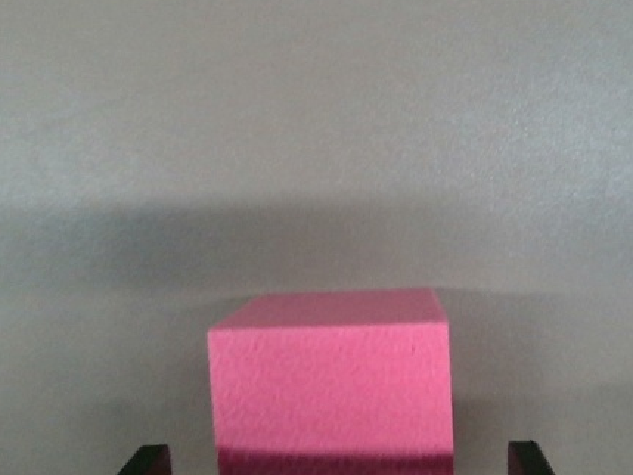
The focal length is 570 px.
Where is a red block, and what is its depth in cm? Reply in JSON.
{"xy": [331, 396], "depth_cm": 13.9}
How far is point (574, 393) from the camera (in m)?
0.20
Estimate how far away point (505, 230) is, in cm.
19.5
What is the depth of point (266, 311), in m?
0.17
